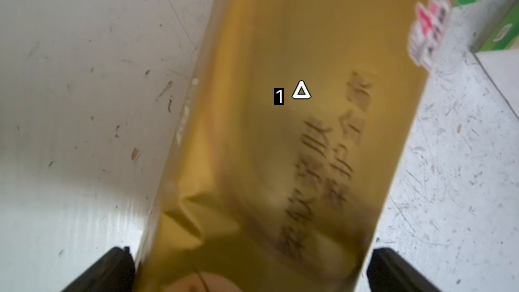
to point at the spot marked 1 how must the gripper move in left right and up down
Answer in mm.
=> right by 15 mm, up by 61 mm
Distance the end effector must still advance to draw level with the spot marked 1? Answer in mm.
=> 9 mm
